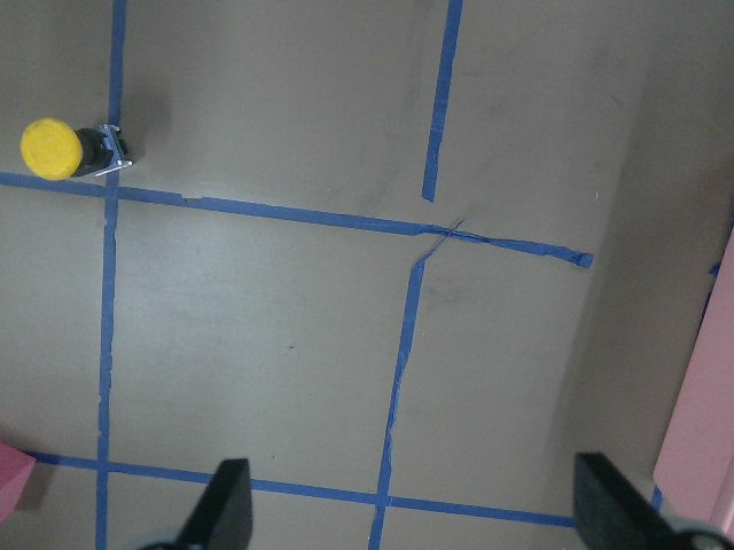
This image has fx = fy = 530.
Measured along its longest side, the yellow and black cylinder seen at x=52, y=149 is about 6 centimeters.
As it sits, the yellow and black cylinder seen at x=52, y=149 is 8 centimeters tall.
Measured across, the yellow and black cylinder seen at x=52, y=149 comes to 3 centimeters.
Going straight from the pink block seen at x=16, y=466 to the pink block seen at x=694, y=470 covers 54 centimeters.
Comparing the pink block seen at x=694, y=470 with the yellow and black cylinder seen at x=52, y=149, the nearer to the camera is the yellow and black cylinder.
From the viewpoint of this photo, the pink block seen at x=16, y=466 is 44 centimeters away.
